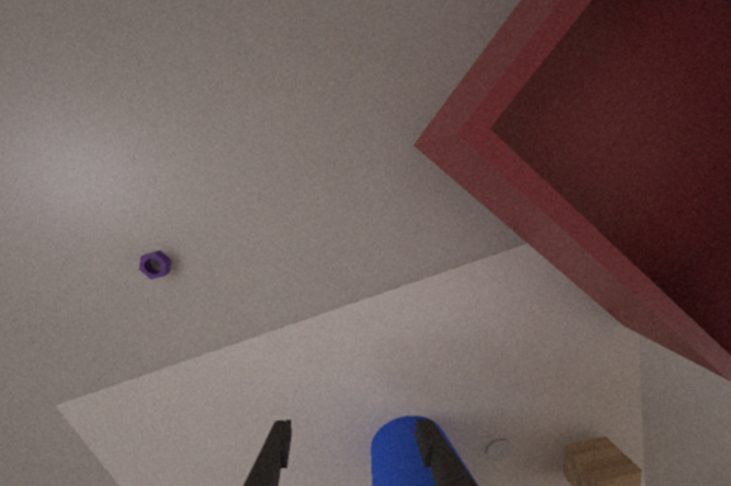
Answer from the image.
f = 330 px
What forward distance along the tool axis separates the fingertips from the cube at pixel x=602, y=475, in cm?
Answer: 4.0 cm
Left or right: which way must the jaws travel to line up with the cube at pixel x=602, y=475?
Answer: Right
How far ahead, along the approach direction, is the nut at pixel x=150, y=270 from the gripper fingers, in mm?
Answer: 59 mm
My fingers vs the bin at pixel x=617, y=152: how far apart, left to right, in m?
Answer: Right: 0.133 m
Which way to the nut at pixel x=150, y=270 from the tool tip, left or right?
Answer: Left
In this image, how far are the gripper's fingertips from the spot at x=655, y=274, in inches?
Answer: 7.5 in
